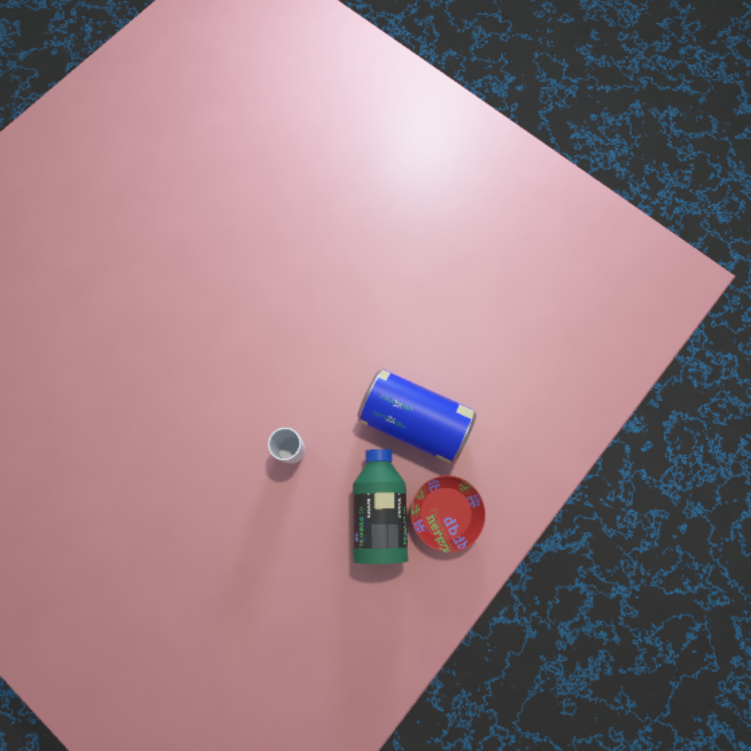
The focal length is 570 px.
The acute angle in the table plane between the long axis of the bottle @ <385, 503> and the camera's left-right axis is 89°.
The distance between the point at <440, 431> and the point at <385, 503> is 9.7 cm.
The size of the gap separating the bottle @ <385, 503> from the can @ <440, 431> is 1.4 cm.
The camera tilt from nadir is 15°.
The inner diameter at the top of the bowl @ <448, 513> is 8.0 cm.
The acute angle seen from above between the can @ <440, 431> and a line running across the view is 25°.
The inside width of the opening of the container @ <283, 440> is 3.2 cm.
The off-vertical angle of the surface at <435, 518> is 90°.
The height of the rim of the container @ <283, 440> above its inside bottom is 5.3 cm.
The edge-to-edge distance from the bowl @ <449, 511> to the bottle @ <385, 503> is 0.5 cm.
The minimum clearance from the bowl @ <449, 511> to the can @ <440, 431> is 1.3 cm.
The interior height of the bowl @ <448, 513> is 2.0 cm.
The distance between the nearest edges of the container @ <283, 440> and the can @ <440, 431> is 6.8 cm.
